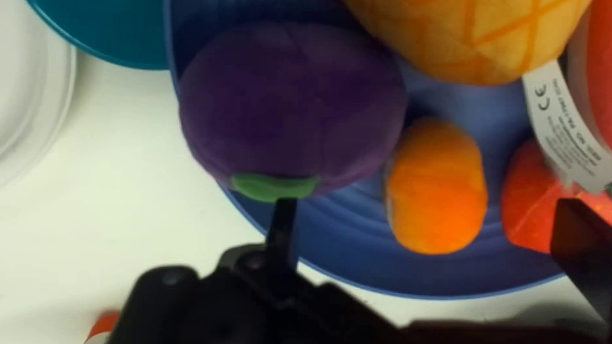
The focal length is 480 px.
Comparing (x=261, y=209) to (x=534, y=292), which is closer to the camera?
(x=261, y=209)

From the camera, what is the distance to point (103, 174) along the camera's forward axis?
23.9 cm

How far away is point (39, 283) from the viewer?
0.875 ft

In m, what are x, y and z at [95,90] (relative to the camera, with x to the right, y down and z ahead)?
(-0.095, -0.037, 0.220)

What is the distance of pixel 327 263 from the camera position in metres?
0.23

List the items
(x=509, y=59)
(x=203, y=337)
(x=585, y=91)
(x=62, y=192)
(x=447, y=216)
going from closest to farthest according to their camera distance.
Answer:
(x=203, y=337) → (x=509, y=59) → (x=585, y=91) → (x=447, y=216) → (x=62, y=192)

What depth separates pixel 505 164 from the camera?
24.1cm

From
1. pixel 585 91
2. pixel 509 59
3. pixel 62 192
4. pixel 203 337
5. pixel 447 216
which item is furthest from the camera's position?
pixel 62 192

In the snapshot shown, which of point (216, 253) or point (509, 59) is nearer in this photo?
point (509, 59)

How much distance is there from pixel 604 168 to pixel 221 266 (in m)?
0.13

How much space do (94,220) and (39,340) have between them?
0.09 meters

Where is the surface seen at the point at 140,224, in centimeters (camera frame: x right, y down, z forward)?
(-8.5, 2.7, 25.2)

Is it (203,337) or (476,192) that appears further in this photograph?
(476,192)

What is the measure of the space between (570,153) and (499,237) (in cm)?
10.4

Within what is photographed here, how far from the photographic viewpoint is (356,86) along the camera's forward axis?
0.16 metres

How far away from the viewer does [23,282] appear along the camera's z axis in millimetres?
266

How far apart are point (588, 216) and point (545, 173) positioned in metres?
0.08

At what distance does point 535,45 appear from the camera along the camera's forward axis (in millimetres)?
133

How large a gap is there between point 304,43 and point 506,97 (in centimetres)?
11.5

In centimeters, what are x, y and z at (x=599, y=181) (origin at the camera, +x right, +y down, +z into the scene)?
(10.4, 0.3, 16.4)

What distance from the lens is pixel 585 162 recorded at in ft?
0.52

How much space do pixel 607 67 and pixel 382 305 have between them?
0.18m

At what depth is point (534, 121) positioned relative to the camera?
0.501 feet
